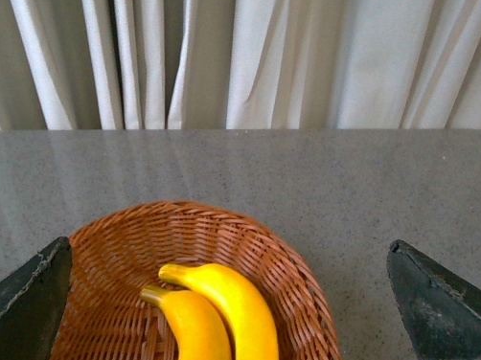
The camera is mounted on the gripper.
Q: Compute the x-y correction (gripper frame, no approach) needed to point the gripper at the wicker basket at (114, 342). Round it. Don't use digits.
A: Eight centimetres to the left, then twenty-two centimetres down.
Q: Compute the x-y correction (gripper frame, no approach) needed to point the gripper at the yellow banana at (240, 303). Round it. Don't use digits.
A: Two centimetres to the right, then eighteen centimetres down.
